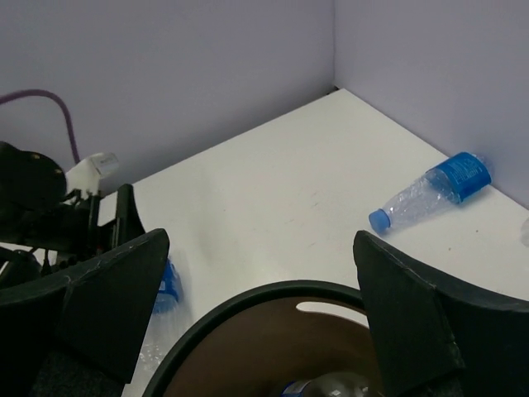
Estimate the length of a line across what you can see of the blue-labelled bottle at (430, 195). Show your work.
Physical size ≈ 6.7 cm
Edge pixels: (420, 178), (440, 213)
Apparent size = √((440 − 420)² + (213 − 178)²) = 40 px
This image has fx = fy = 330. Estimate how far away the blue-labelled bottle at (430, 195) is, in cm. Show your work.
Distance from the camera = focal length × physical size ÷ apparent size = 330 × 6.7 ÷ 40 = 55.3 cm
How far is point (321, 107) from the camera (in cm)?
79.9
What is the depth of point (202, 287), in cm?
52.3
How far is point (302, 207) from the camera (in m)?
0.60
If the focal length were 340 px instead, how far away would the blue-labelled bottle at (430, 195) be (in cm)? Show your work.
Distance from the camera = focal length × physical size ÷ apparent size = 340 × 6.7 ÷ 40 = 57.0 cm
